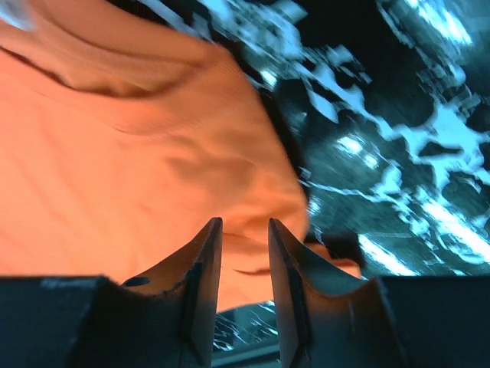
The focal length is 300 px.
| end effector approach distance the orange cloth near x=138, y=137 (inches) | 1.9 |
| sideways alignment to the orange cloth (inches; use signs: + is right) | -2.3 |
